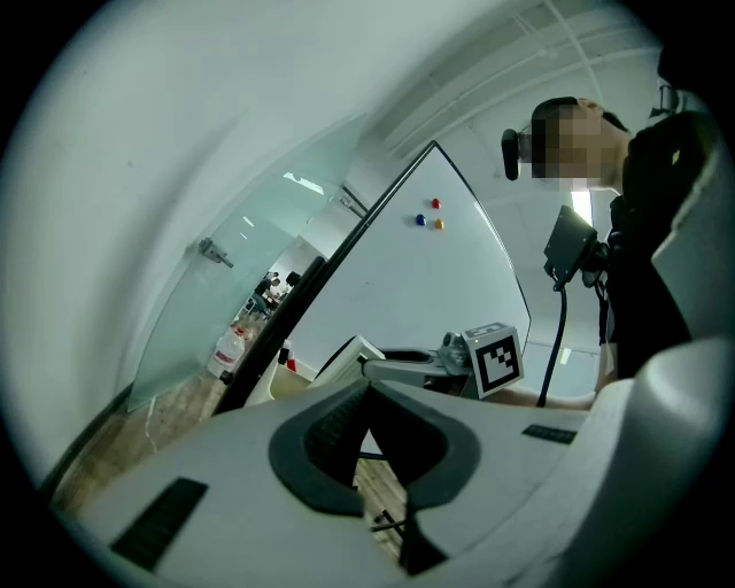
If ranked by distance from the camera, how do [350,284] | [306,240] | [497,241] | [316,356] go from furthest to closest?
[306,240] > [497,241] > [350,284] > [316,356]

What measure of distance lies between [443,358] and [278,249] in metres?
1.529

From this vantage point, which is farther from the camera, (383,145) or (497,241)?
(383,145)

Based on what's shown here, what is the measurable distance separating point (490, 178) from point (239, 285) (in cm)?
298.0

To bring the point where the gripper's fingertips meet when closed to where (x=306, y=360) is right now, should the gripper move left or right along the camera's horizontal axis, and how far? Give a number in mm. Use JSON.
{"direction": "left", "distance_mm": 110}

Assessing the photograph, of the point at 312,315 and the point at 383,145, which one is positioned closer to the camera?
the point at 312,315

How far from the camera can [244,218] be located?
733 millimetres

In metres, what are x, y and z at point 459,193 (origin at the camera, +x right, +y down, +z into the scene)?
(0.301, -0.324, 0.476)

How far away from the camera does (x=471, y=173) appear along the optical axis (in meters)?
1.834

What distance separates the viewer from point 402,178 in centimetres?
37.0

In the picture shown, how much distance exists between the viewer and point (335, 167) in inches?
50.41

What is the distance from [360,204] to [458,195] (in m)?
1.586

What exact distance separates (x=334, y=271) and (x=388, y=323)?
14.9 centimetres

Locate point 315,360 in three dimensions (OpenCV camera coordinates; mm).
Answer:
(-88, 114, 278)

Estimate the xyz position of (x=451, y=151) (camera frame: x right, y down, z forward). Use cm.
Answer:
(109.0, -182.9, 172.0)

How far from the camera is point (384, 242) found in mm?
344

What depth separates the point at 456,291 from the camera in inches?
17.58

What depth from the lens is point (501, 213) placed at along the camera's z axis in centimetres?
206.9

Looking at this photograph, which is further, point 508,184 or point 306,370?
point 508,184

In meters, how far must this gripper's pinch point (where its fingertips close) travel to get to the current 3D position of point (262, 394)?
0.152

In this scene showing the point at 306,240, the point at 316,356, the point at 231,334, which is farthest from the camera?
the point at 306,240

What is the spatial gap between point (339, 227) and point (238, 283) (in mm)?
2290

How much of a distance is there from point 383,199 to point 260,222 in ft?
2.898

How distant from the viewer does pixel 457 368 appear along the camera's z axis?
0.574 feet

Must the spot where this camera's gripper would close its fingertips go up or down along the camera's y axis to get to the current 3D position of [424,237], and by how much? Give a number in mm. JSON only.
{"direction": "up", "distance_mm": 189}

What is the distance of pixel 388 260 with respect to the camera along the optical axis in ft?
1.140

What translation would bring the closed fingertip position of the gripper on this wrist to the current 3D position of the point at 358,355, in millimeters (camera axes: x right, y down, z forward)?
(-18, 23, 95)
